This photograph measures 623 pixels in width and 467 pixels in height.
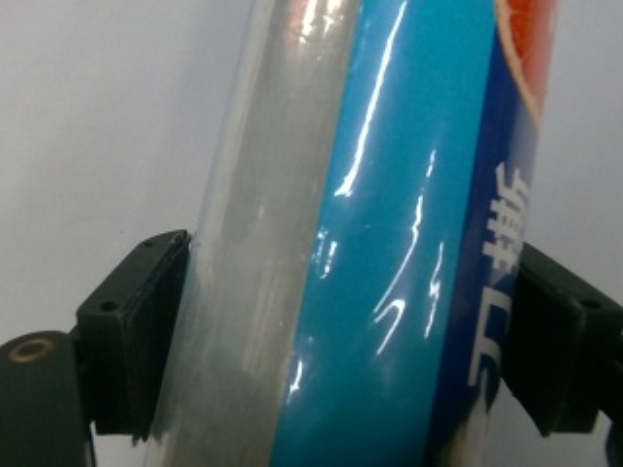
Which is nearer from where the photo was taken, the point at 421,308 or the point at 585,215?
the point at 421,308

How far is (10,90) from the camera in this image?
0.13 meters

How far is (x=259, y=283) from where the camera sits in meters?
0.06

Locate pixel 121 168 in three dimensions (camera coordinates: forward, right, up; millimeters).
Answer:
(122, -57, 19)

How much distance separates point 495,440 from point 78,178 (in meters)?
0.14

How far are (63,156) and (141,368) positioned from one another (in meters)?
0.09

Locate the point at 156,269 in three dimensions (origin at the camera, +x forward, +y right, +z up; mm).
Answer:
(76, -28, -7)

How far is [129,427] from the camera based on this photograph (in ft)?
0.22

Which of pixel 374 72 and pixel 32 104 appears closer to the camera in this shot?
pixel 374 72

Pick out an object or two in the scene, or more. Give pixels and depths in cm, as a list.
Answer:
- roll (378, 242): 5.3 cm

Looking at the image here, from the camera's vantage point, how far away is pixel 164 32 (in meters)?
0.13

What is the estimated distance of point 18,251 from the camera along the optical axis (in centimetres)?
12.2

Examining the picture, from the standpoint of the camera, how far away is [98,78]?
12.6 centimetres

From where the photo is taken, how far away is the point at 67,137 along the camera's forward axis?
0.410ft

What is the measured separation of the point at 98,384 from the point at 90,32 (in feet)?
0.37

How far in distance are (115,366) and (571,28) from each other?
0.438ft

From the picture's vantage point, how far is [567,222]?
0.11 m
